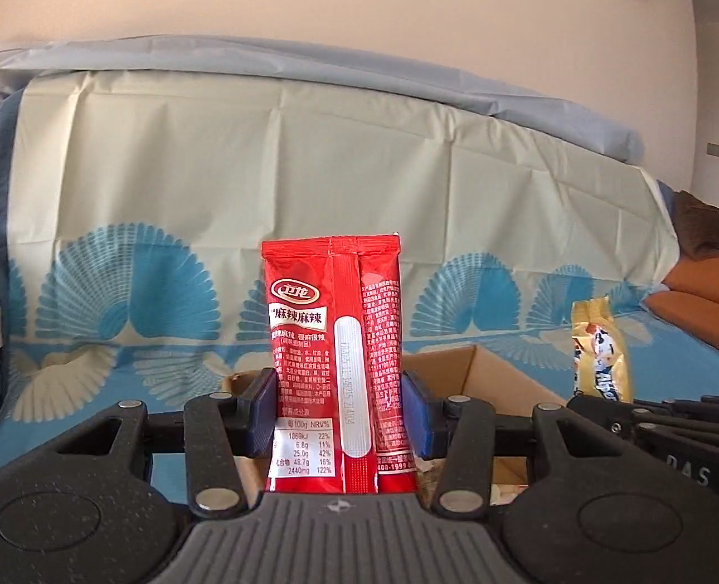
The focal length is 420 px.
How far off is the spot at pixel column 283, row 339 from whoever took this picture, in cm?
15.7 centimetres

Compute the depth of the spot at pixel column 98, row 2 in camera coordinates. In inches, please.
19.6 inches

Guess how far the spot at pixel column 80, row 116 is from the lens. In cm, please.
44.2 centimetres

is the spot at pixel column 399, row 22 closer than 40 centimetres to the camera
no

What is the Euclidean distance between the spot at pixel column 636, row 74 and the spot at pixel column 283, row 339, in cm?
164.4 centimetres

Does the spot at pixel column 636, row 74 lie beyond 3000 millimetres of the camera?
no

